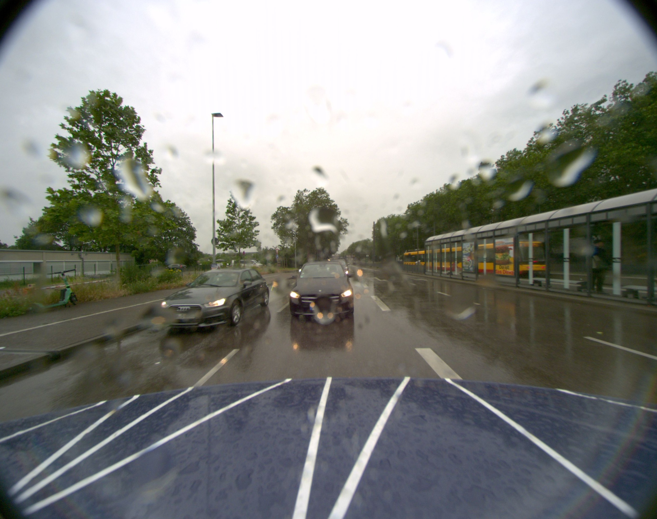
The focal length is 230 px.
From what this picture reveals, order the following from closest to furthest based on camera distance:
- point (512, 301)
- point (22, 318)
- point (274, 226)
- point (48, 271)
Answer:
point (22, 318)
point (512, 301)
point (48, 271)
point (274, 226)

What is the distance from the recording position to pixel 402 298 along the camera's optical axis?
9648 millimetres

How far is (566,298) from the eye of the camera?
7.89 meters

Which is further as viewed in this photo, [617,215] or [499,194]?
[499,194]

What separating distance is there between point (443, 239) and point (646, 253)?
428 inches

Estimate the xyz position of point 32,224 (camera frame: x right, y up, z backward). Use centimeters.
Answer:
(-6092, 772, -4725)

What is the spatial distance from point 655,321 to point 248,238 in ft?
77.0

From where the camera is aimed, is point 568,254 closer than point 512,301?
Yes

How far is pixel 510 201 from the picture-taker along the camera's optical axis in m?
34.1

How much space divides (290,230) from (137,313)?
4405 centimetres

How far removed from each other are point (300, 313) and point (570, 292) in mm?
10866

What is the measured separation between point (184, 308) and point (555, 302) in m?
11.1

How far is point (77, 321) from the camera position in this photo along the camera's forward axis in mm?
6290

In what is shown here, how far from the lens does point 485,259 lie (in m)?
12.2

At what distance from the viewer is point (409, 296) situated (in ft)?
33.7

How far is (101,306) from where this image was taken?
26.8 ft

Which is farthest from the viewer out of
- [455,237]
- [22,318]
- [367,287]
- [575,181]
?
[575,181]

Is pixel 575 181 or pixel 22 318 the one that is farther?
pixel 575 181

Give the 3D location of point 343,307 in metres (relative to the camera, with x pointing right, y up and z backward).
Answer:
(0.36, -1.18, -6.08)

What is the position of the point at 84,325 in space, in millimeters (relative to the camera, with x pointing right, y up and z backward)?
(-6343, -1635, -5951)

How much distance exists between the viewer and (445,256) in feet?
53.6

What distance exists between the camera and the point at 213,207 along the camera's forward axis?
1668cm

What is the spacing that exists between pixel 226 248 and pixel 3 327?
1699 cm
